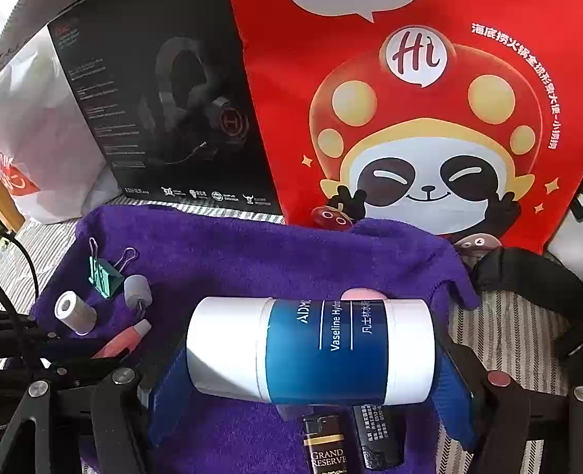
Say whether the spot at pixel (110,140) sits closer to the lens than the spot at pixel (265,113) does.
=> nope
Depth order question: does the spot at pixel (510,125) come after the spot at pixel (267,301) going away from the camera?
=> yep
Of the two, the spot at pixel (338,340) and the spot at pixel (172,46), which is closest to the camera?
=> the spot at pixel (338,340)
